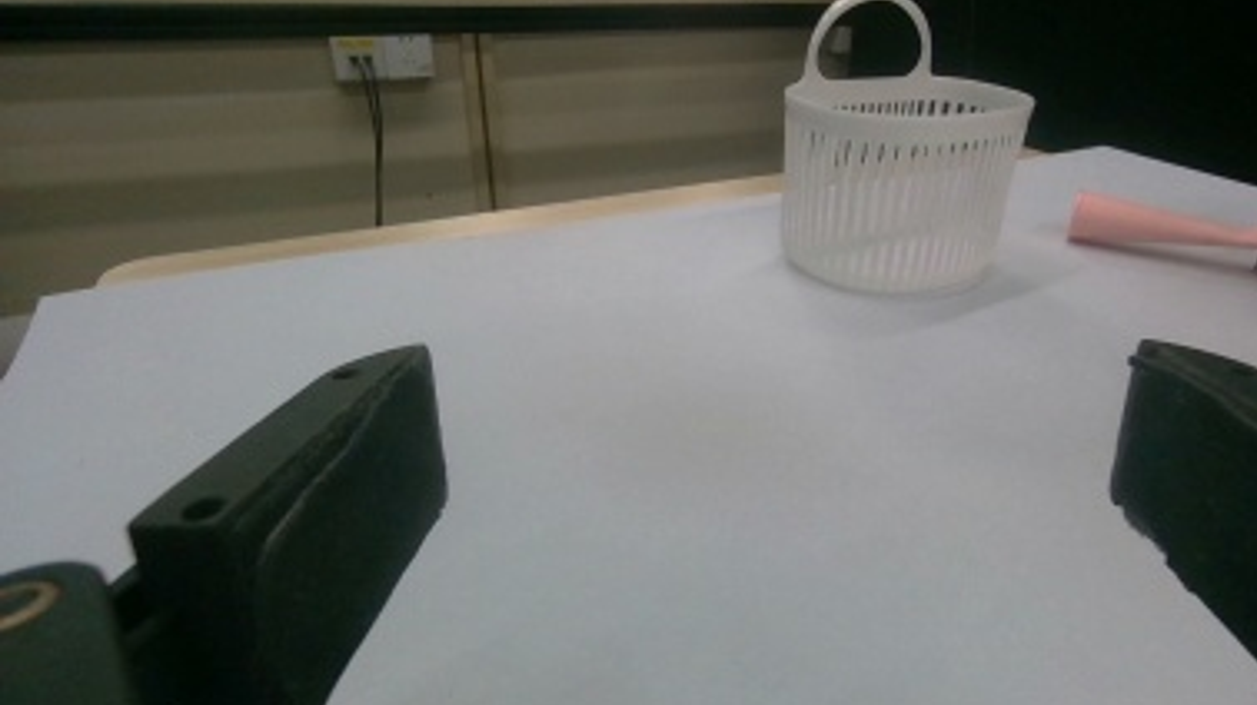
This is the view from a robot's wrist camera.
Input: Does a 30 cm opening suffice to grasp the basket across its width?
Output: Yep.
